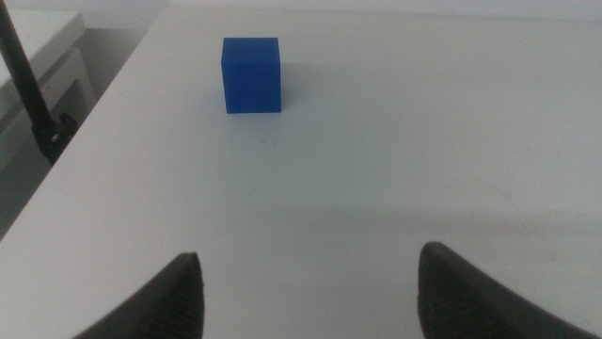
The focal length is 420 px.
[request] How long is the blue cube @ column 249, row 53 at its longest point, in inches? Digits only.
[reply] 2.7
